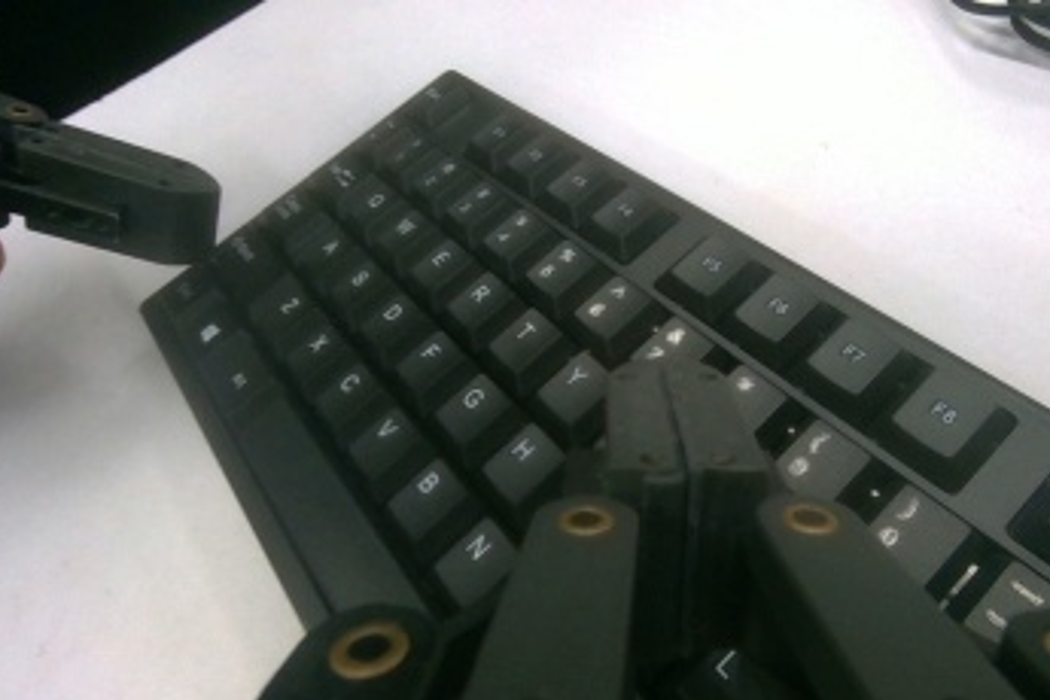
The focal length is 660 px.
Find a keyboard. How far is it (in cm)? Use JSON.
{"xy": [400, 330], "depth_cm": 16.3}
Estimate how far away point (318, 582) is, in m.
0.134
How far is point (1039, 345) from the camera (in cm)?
14.4
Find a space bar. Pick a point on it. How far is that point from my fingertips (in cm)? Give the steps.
Where the fingertips would meet: at (653, 404), depth ≈ 11.2 cm
Space bar: at (354, 570), depth ≈ 13.3 cm
Forward = object depth − fingertip depth = 13.3 − 11.2 = 2.1 cm
Right of the fingertips ≈ -5.8 cm
Down from the fingertips ≈ 3.5 cm
Total distance = √(forward² + right² + down²) = √(2.1² + (-5.8)² + 3.5²) = 7.1 cm
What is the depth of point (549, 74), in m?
0.246
